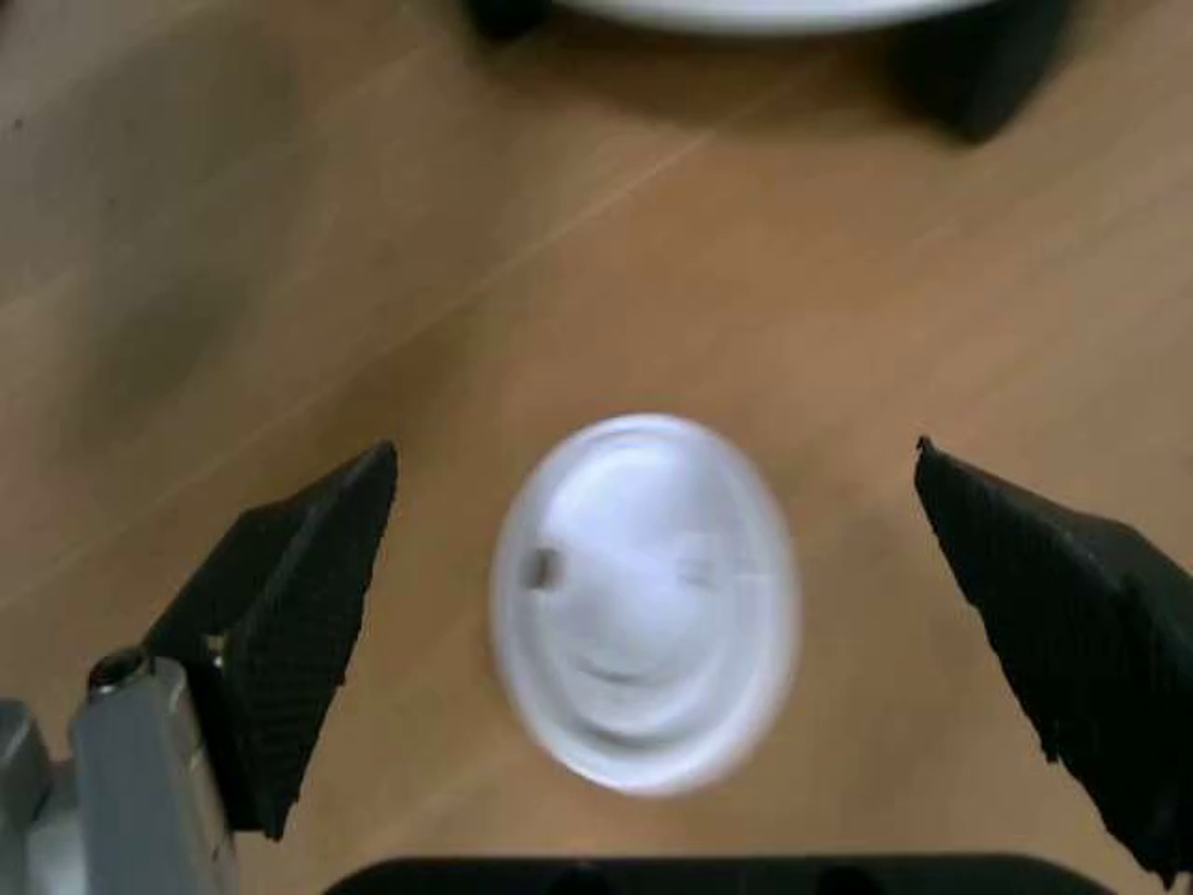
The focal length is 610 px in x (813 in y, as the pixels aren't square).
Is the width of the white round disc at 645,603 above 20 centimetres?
no
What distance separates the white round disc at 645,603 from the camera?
It's 20.1 centimetres away.
